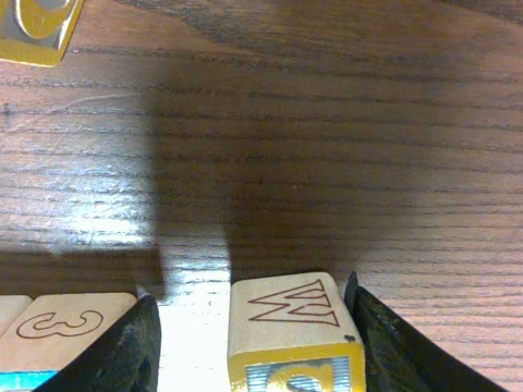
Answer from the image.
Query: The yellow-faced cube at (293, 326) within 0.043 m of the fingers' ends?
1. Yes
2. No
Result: 1
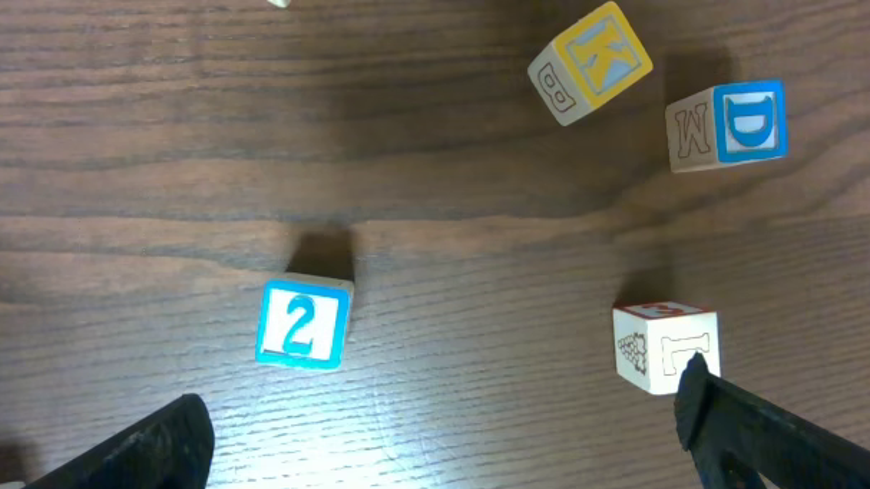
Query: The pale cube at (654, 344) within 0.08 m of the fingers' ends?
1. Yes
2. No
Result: 2
